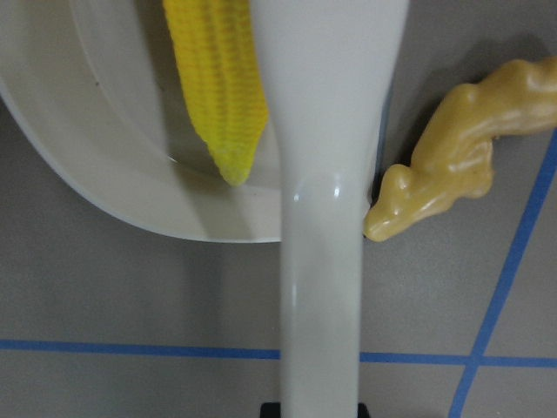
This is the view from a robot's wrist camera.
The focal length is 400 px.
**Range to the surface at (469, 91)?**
0.199 meters.

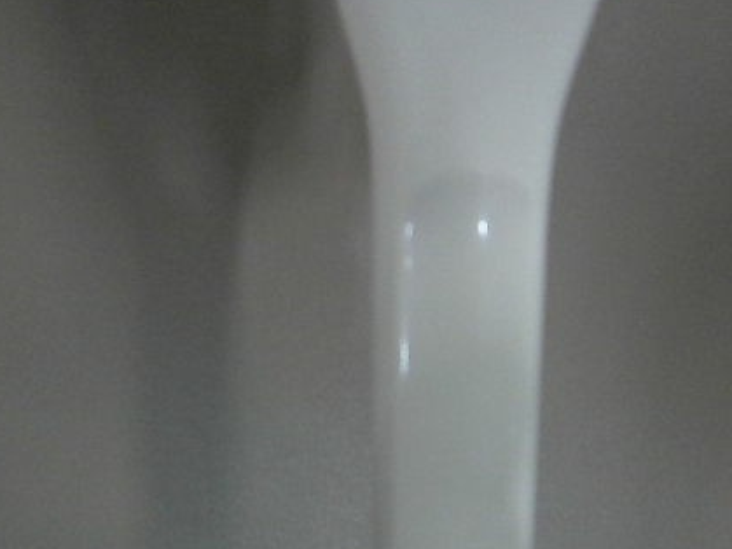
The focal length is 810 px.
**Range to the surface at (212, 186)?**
0.204 meters.

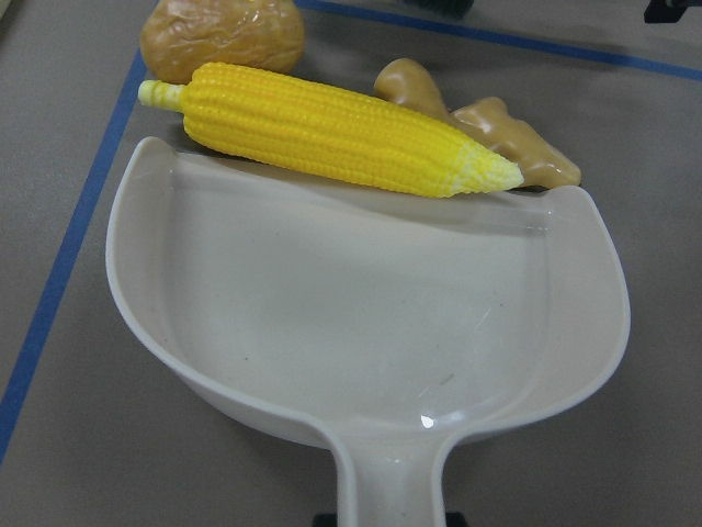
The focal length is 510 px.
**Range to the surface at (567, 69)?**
0.351 meters.

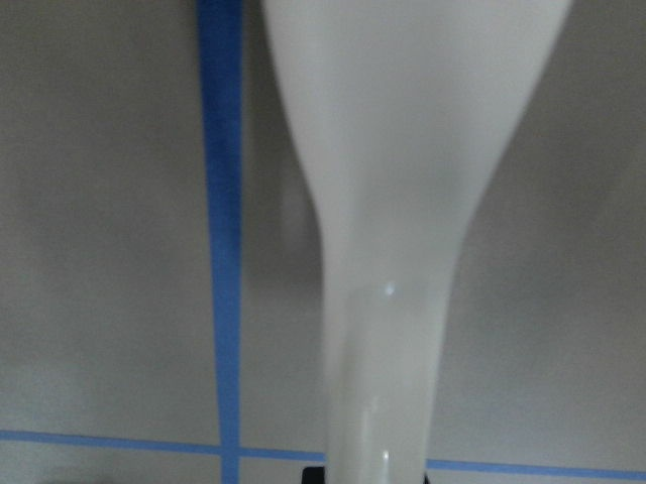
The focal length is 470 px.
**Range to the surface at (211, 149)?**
0.128 meters.

